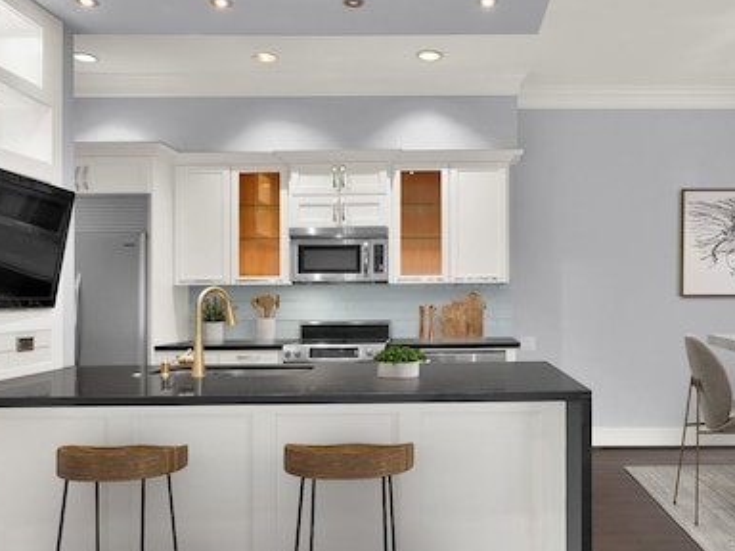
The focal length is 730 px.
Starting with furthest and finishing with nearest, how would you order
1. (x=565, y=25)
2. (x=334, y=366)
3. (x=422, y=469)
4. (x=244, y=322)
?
1. (x=244, y=322)
2. (x=565, y=25)
3. (x=334, y=366)
4. (x=422, y=469)

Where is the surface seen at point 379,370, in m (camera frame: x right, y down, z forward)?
(0.06, 0.41, 3.20)

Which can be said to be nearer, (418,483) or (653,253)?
(418,483)

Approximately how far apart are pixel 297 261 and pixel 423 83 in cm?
161

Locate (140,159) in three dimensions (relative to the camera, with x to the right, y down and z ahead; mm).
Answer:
(-1561, -800, 5300)

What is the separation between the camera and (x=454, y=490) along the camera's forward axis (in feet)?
9.52

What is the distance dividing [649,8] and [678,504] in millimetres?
2980

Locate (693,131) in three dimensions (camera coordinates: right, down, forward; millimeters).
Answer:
(2702, -1198, 5903)

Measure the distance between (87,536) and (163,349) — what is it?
233cm

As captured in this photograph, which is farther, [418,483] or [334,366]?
[334,366]

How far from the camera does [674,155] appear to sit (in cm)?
591

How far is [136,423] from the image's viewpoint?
301cm

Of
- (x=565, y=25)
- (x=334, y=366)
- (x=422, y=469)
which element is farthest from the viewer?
(x=565, y=25)

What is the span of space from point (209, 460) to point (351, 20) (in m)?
2.16

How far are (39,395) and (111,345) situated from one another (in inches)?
93.0

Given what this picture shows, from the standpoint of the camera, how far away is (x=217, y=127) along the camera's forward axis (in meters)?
5.70

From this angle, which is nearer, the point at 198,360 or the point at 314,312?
the point at 198,360

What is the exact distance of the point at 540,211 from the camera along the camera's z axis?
5.98 meters

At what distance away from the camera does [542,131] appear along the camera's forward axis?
6.00 meters

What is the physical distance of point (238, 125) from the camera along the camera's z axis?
224 inches

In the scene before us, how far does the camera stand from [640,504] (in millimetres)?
4293

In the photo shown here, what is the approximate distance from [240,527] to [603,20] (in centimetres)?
358

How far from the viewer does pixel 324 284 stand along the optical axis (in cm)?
582
